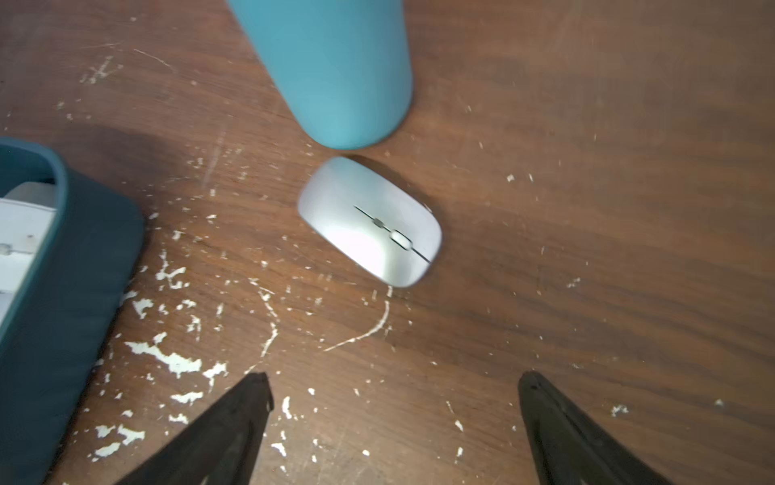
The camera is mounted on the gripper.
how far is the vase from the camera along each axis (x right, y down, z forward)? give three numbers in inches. (-1.2, -3.6, 6.0)
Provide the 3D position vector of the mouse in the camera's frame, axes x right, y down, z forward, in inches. (-0.5, -0.4, 7.3)
